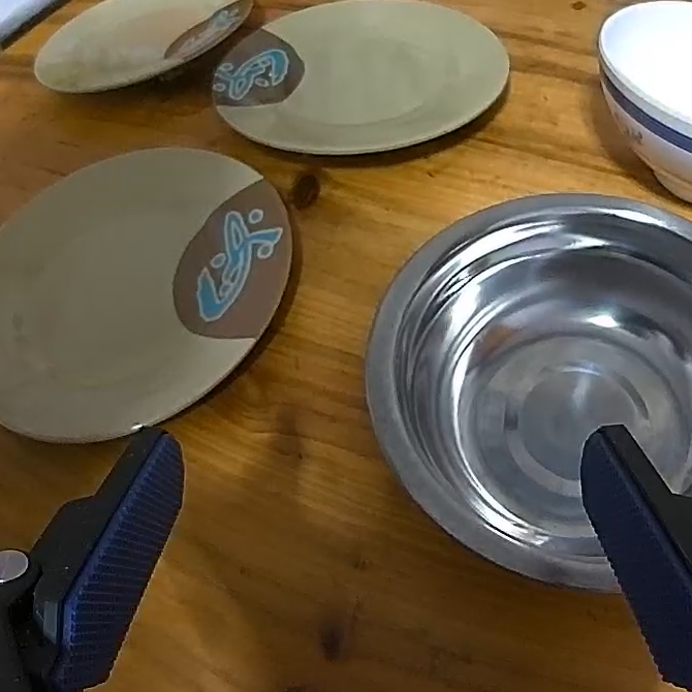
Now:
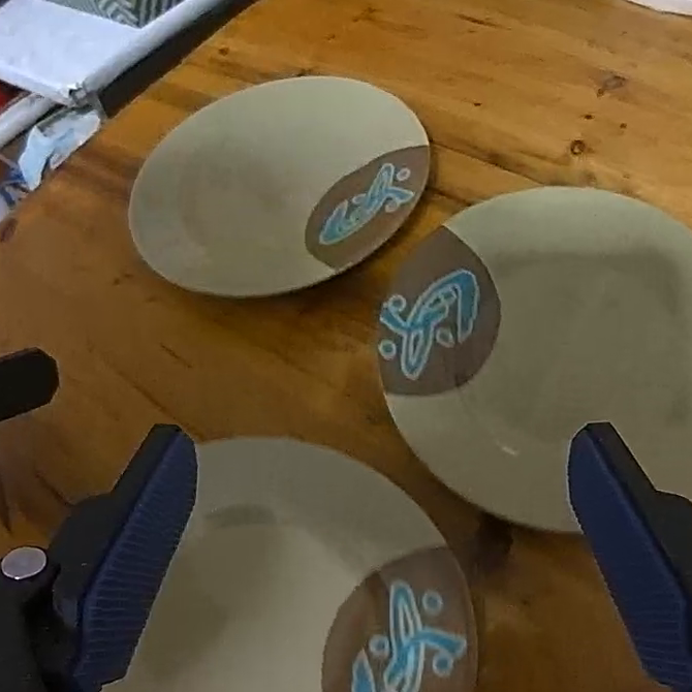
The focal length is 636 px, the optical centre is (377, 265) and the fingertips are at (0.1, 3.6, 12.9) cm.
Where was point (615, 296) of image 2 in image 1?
[393, 51]
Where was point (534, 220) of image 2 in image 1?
[330, 19]
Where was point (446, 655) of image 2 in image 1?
[268, 243]
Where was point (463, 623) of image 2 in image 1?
[279, 220]
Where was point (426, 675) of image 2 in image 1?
[253, 262]
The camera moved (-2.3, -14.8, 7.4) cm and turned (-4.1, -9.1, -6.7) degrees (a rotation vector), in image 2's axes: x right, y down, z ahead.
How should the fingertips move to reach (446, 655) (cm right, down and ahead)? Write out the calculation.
Same point in image 1: (268, 243)
Lens distortion: too large to triangulate
Depth by eye ≈ 16.9 cm
Right of the camera ≈ 2.1 cm
Down from the camera ≈ 12.1 cm
From the fingertips = (right, down, depth) − fingertips = (2.1, 12.1, 16.9) − (0.1, 3.6, 12.9) = (2.0, 8.5, 4.0) cm
If I closed now, would that point be between the fingertips? no
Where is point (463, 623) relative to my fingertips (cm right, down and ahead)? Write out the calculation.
Same point in image 1: (279, 220)
Lens distortion: too large to triangulate
Depth by eye ≈ 17.4 cm
Right of the camera ≈ 2.7 cm
Down from the camera ≈ 11.1 cm
From the fingertips = (right, down, depth) − fingertips = (2.7, 11.1, 17.4) − (0.1, 3.6, 12.9) = (2.6, 7.5, 4.5) cm
If I closed now, would that point be between the fingertips? no
